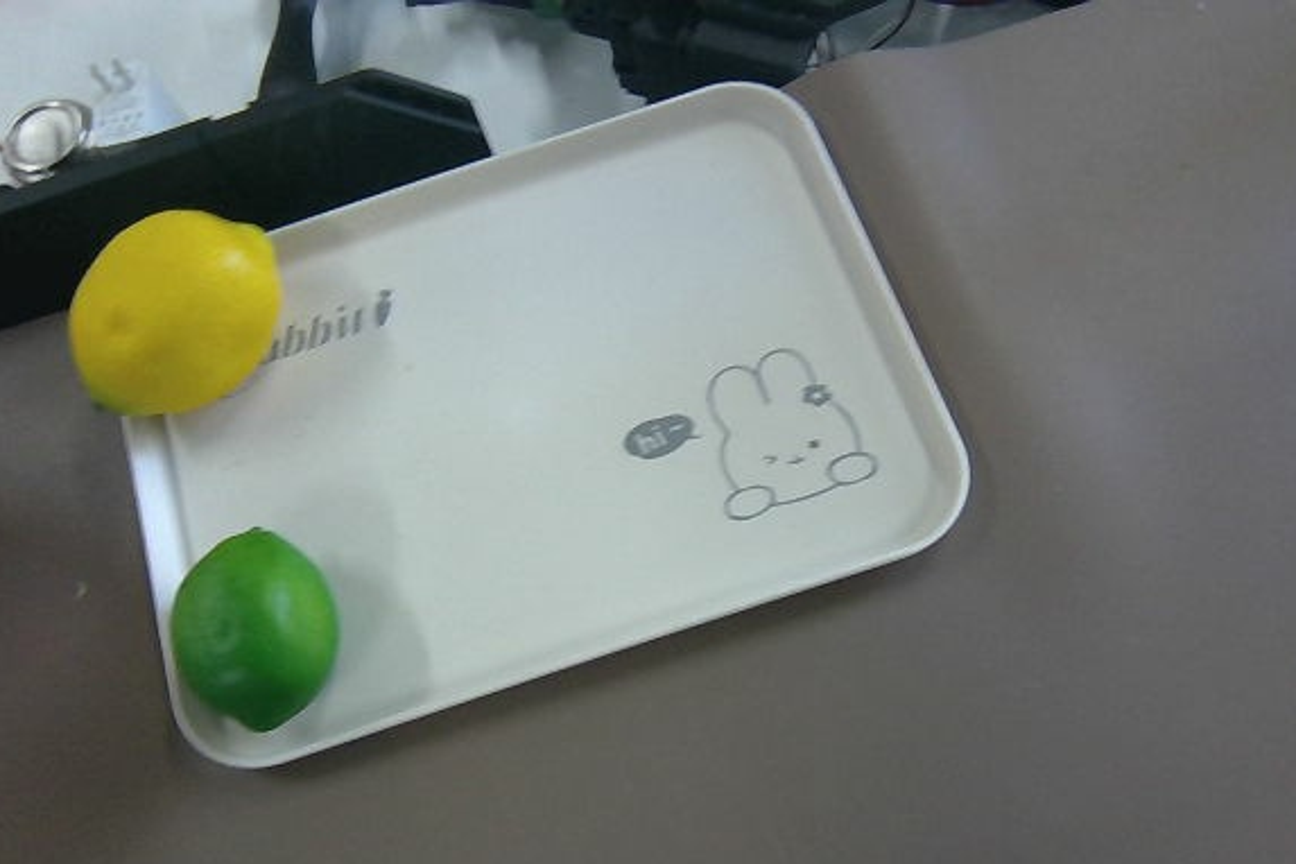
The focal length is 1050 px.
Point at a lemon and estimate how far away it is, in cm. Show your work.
Position in the image: (179, 299)
Opposite edges: (175, 211), (175, 410)
Size in pixels = 410 - 211 = 199 px
Actual size: about 7.5 cm
Distance = focal length * actual size / size in pixels = 1050 * 7.5 / 199 = 39.6 cm
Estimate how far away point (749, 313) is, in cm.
42.4
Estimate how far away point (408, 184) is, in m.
0.468
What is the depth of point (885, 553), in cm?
38.4
